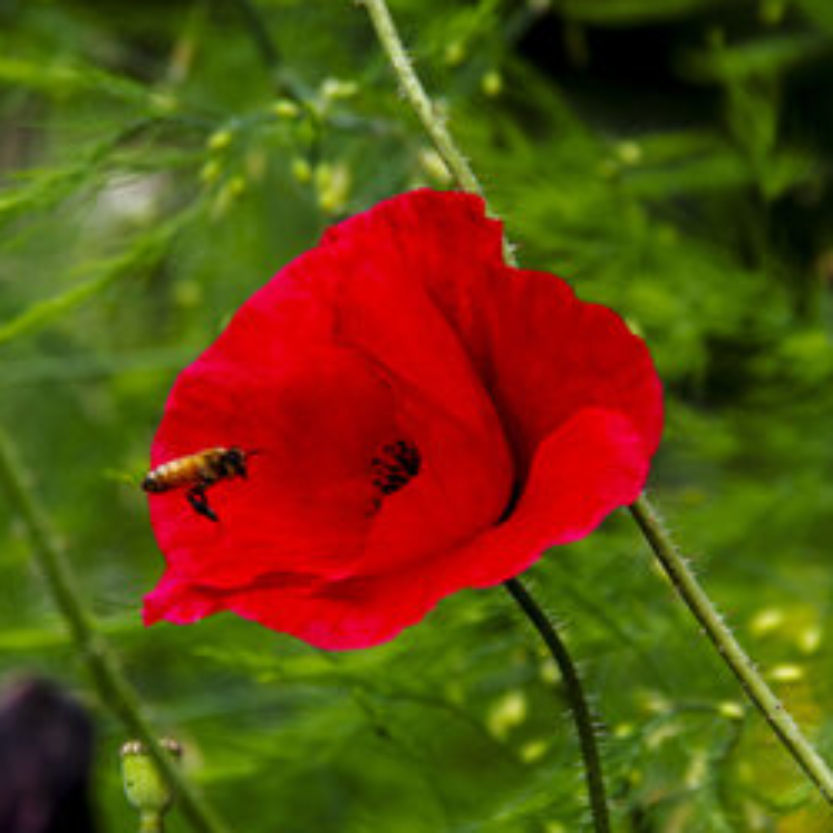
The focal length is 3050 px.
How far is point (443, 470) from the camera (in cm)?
38.3
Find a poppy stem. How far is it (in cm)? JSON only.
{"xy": [593, 807], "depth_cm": 36.6}
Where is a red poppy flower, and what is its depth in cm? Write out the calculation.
Position in the image: (393, 433)
Edges: (145, 607), (620, 319)
Apparent size = sqrt((620 - 145)^2 + (607 - 319)^2) = 555 px
Real size ≈ 7.0 cm
Distance from the camera = focal length * real size / apparent size = 3050 * 7.0 / 555 = 38.5 cm
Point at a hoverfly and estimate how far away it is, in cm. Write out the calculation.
Position in the image: (199, 476)
Edges: (145, 490), (255, 453)
Apparent size = sqrt((255 - 145)^2 + (490 - 453)^2) = 116 px
Real size ≈ 1.4 cm
Distance from the camera = focal length * real size / apparent size = 3050 * 1.4 / 116 = 36.8 cm
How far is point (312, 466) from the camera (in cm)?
40.8
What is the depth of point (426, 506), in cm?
38.1
